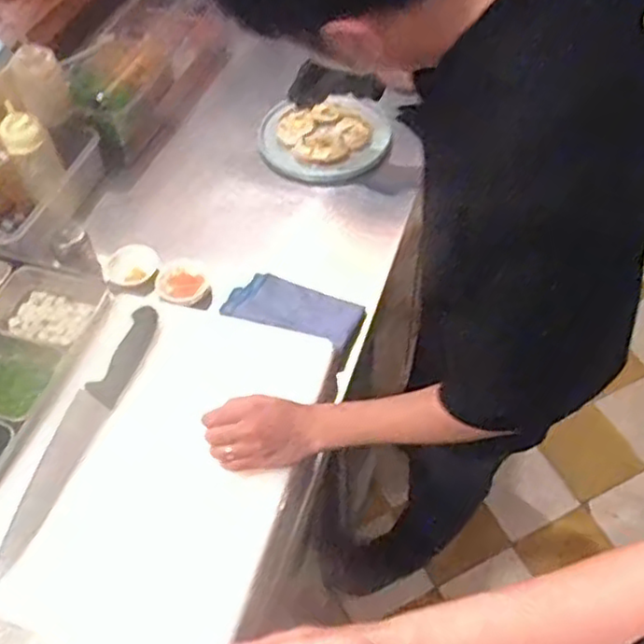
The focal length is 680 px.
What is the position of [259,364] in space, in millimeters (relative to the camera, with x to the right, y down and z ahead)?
(-78, 53, 858)

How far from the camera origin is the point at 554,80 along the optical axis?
2.257 ft

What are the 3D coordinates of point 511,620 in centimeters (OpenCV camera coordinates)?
(12.6, 19.9, 45.5)

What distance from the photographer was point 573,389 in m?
1.089

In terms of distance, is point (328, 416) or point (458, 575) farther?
point (458, 575)

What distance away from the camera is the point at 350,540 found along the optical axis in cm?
156.2

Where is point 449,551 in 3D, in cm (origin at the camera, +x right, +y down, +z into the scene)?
(29.3, 52.7, 156.8)

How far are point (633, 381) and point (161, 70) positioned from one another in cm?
145.9

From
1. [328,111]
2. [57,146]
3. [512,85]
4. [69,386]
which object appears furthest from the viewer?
[328,111]

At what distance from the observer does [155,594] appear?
79.3cm

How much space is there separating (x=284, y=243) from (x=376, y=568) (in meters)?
0.854

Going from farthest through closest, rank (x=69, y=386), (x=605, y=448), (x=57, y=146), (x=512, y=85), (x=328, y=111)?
(x=605, y=448)
(x=328, y=111)
(x=57, y=146)
(x=69, y=386)
(x=512, y=85)

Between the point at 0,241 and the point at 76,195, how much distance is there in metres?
0.143

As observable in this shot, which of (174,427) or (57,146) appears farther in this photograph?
(57,146)

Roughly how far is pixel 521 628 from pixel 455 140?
56.6cm

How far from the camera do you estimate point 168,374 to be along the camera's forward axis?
2.740ft

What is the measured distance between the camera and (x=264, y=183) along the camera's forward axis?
1.120 metres

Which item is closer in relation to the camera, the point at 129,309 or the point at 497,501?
the point at 129,309

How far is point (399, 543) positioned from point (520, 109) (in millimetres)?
1099

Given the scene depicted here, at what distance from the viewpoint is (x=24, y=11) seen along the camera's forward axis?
1183mm

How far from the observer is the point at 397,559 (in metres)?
1.566

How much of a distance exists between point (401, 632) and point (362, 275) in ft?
2.112

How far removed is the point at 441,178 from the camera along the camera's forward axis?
35.47 inches
